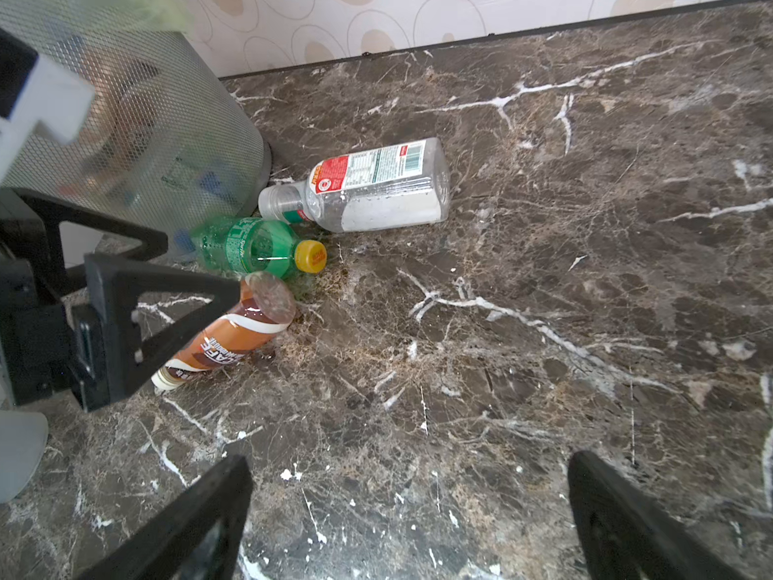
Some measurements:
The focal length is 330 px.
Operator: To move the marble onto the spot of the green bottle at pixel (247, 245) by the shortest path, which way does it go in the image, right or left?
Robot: left
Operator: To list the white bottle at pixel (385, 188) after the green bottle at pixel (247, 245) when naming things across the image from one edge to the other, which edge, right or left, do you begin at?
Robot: left
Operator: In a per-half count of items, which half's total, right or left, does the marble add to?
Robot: right
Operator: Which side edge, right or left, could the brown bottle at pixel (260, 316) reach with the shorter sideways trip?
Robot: left
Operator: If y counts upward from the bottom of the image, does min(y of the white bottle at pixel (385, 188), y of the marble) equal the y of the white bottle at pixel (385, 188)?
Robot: no
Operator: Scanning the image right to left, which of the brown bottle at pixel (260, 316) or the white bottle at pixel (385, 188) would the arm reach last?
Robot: the brown bottle
